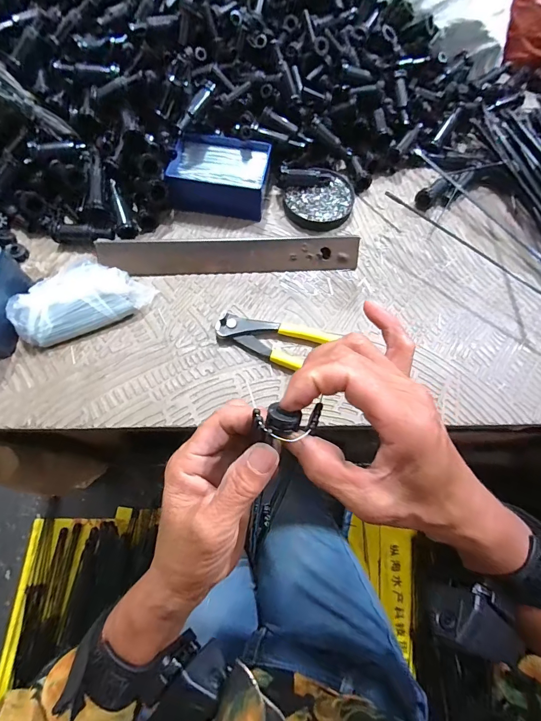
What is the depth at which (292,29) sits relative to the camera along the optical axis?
1.430ft

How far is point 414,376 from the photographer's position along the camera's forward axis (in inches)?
14.09

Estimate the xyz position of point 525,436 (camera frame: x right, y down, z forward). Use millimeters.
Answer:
(725, 217, 994)

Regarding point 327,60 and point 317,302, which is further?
point 327,60

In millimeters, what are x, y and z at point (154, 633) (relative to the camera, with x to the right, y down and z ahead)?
(-71, 169, 216)

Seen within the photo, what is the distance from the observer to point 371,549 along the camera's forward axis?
0.98 metres

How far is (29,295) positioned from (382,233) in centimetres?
39.1

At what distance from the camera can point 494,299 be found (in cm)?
39.6

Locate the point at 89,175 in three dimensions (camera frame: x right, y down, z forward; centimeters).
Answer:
(-20.1, -20.5, 38.8)

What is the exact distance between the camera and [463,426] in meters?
0.34

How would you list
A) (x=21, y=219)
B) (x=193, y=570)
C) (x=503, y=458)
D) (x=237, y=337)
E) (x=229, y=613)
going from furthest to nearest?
(x=503, y=458) → (x=229, y=613) → (x=21, y=219) → (x=237, y=337) → (x=193, y=570)

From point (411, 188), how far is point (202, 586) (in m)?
0.49

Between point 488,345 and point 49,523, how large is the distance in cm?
118.6

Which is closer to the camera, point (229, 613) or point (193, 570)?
point (193, 570)

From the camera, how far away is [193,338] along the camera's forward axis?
364 millimetres

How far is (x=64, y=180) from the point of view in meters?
0.39

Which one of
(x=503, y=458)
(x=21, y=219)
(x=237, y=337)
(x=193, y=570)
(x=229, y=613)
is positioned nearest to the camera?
(x=193, y=570)

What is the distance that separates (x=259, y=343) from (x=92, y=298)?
172mm

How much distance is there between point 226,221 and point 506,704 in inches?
20.08

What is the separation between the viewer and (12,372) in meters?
0.35

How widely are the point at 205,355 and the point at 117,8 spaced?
397mm

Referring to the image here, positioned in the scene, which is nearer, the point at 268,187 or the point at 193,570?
the point at 193,570

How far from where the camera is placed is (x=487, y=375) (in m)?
0.36
